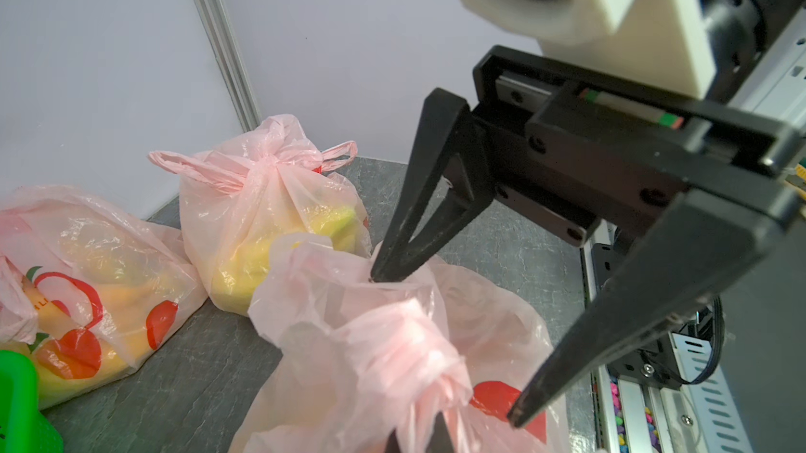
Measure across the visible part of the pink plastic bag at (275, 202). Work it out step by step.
True span ≈ 20.2 cm
Edges: (184, 239), (342, 176)
Span in pixels = √((342 − 184)² + (239 − 176)²) = 170 px
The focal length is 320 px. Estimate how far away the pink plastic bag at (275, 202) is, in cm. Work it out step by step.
Depth = focal length × true span ÷ span in pixels = 320 × 20.2 ÷ 170 = 38.0 cm
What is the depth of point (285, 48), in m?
0.66
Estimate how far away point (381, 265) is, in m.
0.13
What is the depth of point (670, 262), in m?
0.08
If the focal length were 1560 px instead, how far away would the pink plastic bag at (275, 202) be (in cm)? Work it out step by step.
Depth = focal length × true span ÷ span in pixels = 1560 × 20.2 ÷ 170 = 185.4 cm
